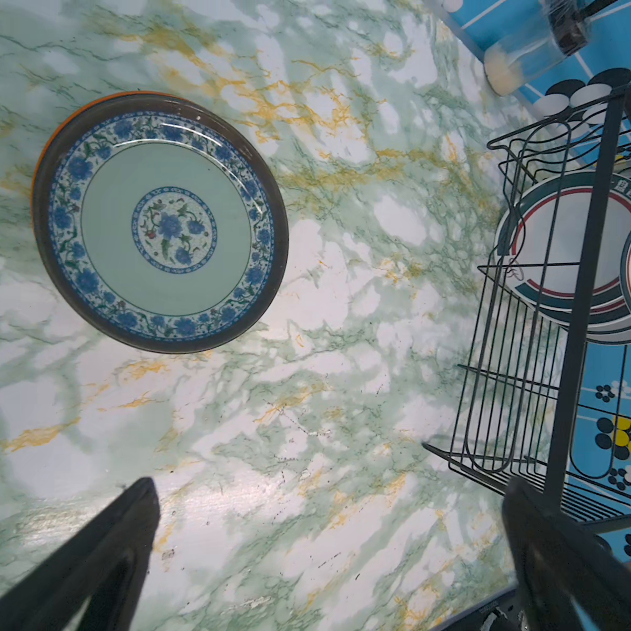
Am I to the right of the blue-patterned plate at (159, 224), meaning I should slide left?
yes
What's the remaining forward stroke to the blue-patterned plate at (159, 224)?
162mm.
